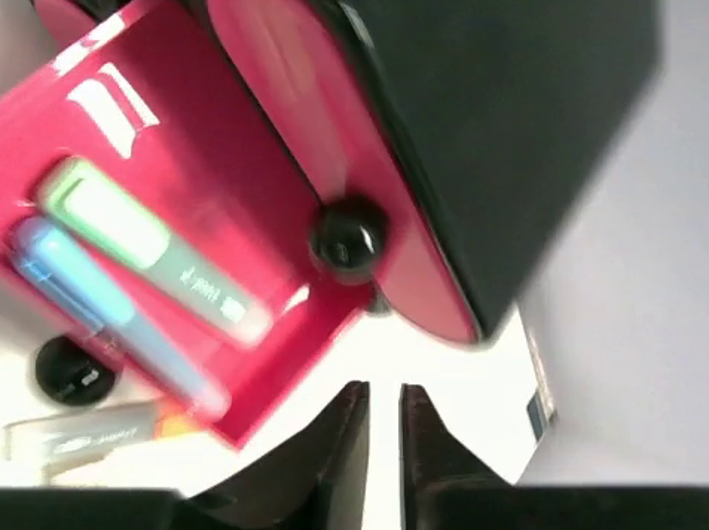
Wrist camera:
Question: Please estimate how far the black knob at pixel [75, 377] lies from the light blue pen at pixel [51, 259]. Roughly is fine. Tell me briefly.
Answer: Looks like 5cm.

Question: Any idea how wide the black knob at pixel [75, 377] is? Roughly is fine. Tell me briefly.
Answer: Around 3cm, I'd say.

